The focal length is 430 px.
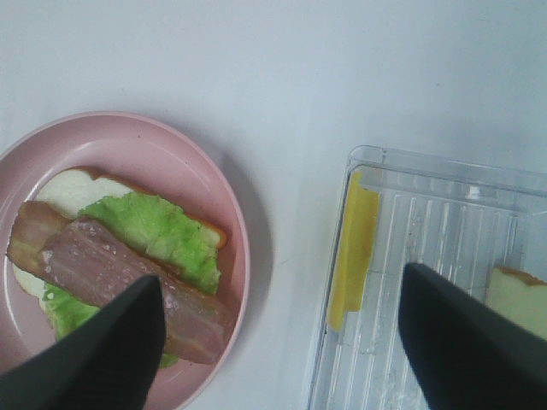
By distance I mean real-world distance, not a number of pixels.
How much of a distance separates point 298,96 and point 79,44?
0.176 m

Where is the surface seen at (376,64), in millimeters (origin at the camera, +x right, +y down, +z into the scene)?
(75, -91, 312)

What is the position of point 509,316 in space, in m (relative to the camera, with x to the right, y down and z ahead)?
(0.140, 0.075, 0.255)

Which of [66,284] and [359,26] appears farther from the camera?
[359,26]

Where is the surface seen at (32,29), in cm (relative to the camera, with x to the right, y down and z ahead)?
(-19.0, -12.6, 33.9)

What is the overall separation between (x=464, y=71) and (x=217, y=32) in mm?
183

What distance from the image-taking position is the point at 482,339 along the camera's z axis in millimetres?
78

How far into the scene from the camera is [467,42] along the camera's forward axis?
0.308 m

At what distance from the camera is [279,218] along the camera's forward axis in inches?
12.08

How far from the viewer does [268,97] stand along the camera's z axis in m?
0.317

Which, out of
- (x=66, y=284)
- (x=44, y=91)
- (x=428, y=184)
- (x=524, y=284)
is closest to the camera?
(x=524, y=284)

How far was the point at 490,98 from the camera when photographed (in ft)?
0.993

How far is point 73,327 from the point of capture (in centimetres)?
28.0

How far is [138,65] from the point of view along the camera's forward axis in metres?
0.328

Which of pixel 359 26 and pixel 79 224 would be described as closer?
pixel 79 224

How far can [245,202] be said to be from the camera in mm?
309

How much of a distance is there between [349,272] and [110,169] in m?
0.185

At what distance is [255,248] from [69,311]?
127 mm

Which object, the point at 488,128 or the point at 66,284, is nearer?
the point at 66,284

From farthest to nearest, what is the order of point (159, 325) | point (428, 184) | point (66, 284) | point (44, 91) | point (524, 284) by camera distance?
point (44, 91), point (428, 184), point (66, 284), point (524, 284), point (159, 325)

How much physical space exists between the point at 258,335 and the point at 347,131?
0.158 metres

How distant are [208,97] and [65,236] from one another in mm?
138

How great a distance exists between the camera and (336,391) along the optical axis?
29.0 cm
